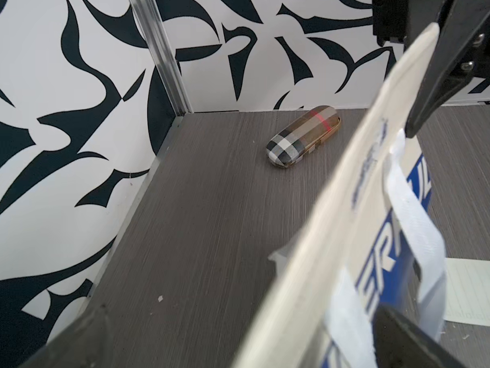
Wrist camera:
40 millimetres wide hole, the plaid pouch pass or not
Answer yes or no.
No
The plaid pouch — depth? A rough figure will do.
479 millimetres
